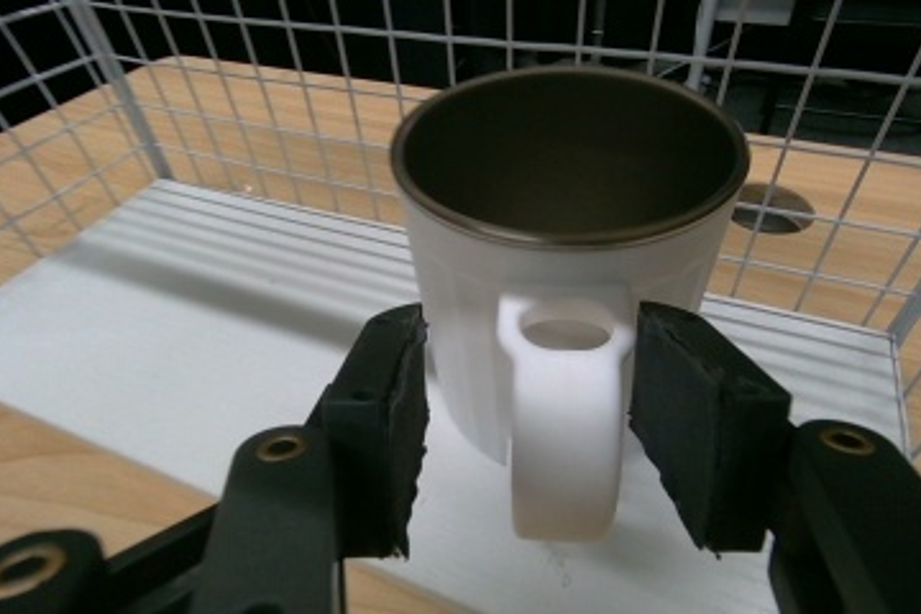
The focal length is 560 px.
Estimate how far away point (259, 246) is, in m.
0.282
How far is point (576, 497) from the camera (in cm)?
10.1
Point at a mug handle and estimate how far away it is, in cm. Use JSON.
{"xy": [564, 446], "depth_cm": 9.7}
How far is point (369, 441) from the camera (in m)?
0.069
